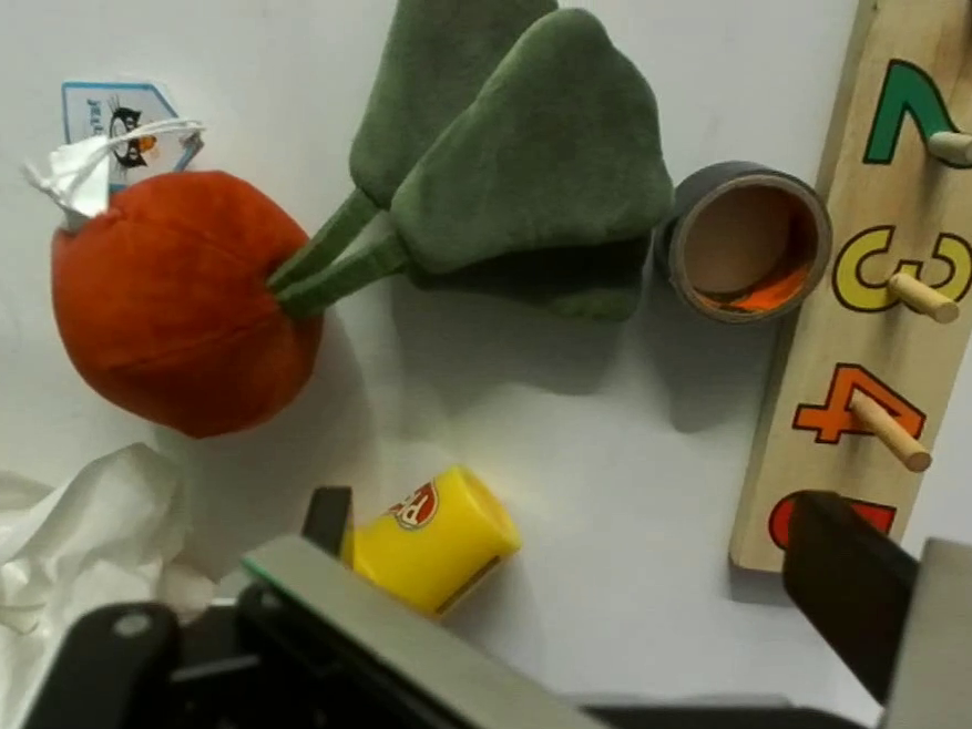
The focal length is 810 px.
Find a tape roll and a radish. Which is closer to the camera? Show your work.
Tape roll: pixel (749, 248), depth: about 26.2 cm
Radish: pixel (183, 309), depth: about 21.5 cm
Compare the depths: 21.5 < 26.2
Answer: radish
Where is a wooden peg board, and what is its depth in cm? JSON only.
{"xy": [893, 278], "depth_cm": 24.8}
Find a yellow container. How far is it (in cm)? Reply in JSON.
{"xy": [444, 537], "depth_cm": 27.1}
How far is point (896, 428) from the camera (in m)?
0.244
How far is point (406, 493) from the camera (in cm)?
30.8
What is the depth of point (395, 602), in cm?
10.3
